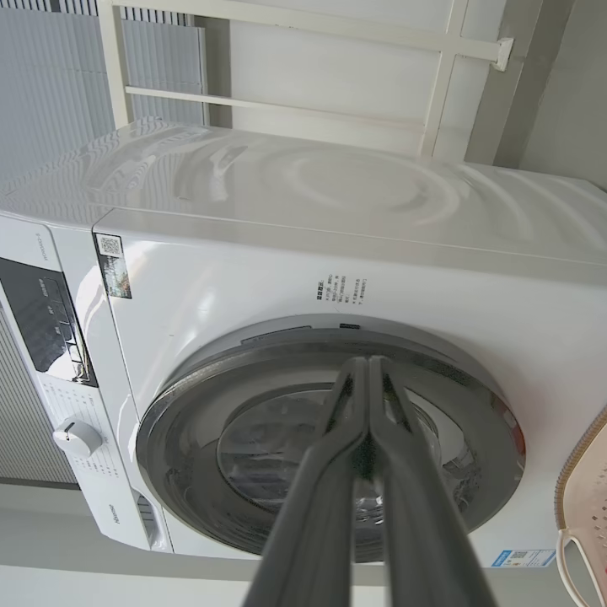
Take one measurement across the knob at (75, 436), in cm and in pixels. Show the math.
True span ≈ 5.5 cm
Edge pixels: (62, 423), (92, 453)
Span in the image = sqrt((92 - 62)^2 + (453 - 423)^2) = 42 px
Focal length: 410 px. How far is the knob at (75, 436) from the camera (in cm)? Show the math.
Distance from the camera = focal length * true span / span in the image = 410 * 5.5 / 42 = 53.7 cm
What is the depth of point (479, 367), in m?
0.45
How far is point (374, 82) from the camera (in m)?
1.18
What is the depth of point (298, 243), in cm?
40.6
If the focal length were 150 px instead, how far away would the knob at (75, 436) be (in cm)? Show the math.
Distance from the camera = focal length * true span / span in the image = 150 * 5.5 / 42 = 19.6 cm
